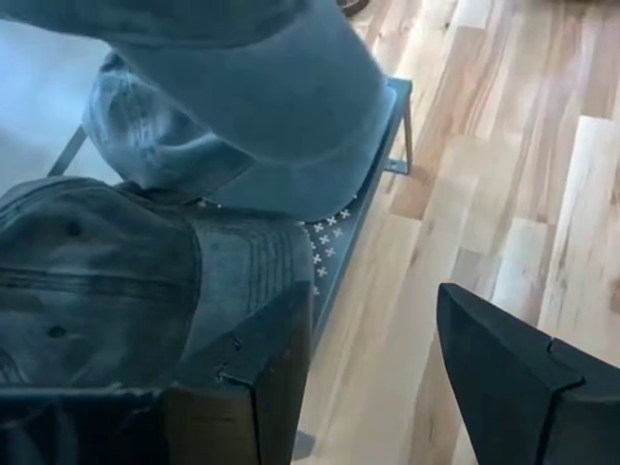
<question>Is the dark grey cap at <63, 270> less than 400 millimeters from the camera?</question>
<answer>yes</answer>
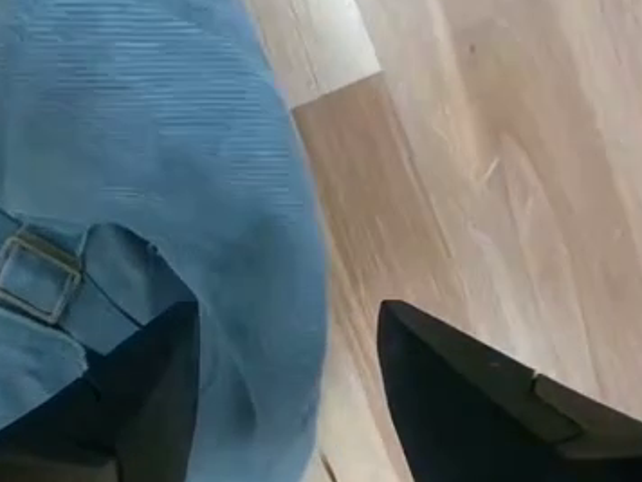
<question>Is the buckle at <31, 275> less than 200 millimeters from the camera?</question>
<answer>yes</answer>
